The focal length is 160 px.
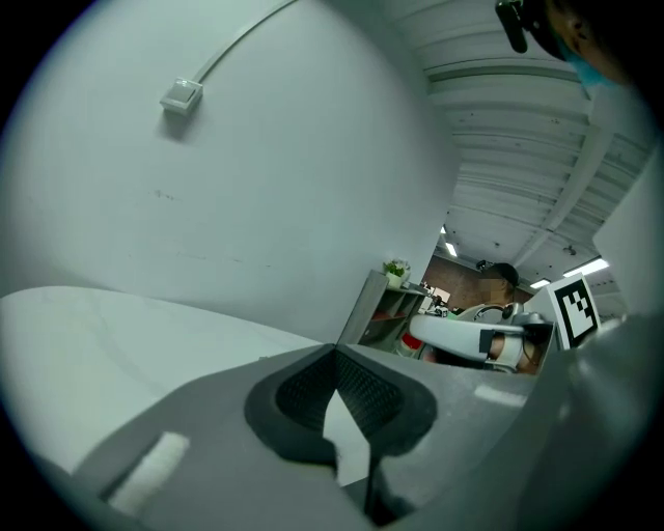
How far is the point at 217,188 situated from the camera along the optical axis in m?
0.34

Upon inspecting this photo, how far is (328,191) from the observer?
552 mm

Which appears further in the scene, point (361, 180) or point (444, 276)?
point (444, 276)

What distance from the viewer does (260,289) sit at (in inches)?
20.89

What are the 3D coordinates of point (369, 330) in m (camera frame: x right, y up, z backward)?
(0.288, -0.500, -1.158)

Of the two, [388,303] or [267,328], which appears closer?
[267,328]

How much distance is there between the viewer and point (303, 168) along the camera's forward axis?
0.47 m

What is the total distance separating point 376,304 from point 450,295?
15.127 feet

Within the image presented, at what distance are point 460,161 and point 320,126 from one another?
5.711 feet

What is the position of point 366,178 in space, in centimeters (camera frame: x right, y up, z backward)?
(14.9, 38.7, -63.0)

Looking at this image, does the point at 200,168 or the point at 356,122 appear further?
the point at 356,122

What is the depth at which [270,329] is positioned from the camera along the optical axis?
0.47m

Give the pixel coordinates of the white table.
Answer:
(103, 342)

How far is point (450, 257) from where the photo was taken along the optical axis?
3943 millimetres

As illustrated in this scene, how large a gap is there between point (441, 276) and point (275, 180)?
16.972 feet

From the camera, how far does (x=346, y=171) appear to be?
0.56 meters

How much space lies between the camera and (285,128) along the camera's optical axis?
0.38 m

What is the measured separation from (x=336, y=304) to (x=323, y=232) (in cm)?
38.7
